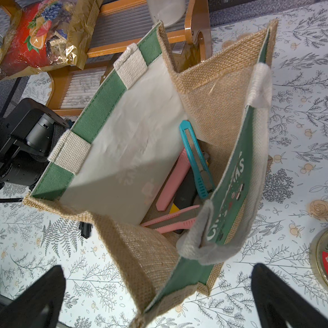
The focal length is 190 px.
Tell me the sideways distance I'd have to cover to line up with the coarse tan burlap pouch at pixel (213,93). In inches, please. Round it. 3 in right.
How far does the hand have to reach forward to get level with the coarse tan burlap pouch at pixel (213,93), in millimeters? Approximately 178 mm.
